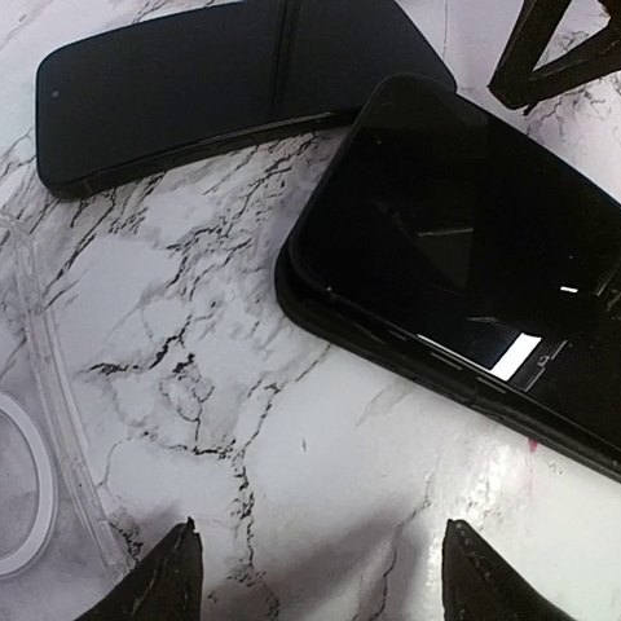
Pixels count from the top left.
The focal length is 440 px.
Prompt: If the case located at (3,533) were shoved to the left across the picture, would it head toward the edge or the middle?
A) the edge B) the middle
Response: A

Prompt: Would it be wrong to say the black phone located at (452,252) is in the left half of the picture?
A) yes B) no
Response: A

